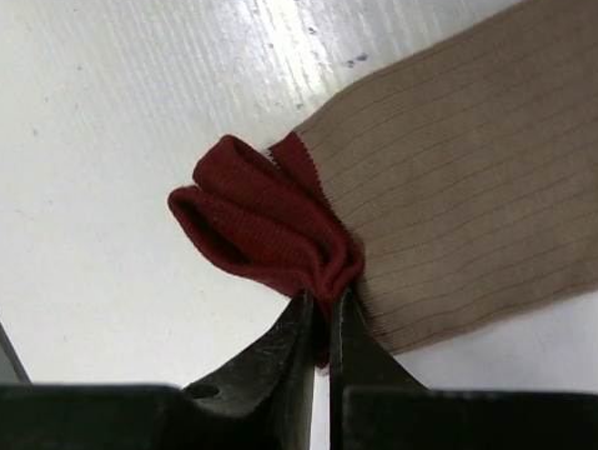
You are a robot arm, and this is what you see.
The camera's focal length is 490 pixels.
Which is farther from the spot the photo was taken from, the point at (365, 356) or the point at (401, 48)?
The point at (401, 48).
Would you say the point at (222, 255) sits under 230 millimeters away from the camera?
Yep
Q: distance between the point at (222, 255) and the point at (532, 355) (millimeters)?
The distance is about 101 millimeters.
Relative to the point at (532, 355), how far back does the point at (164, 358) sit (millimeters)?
Roughly 48 millimeters.
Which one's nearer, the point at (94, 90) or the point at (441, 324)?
the point at (441, 324)
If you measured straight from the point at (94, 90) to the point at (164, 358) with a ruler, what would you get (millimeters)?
Roughly 100 millimeters in a straight line.
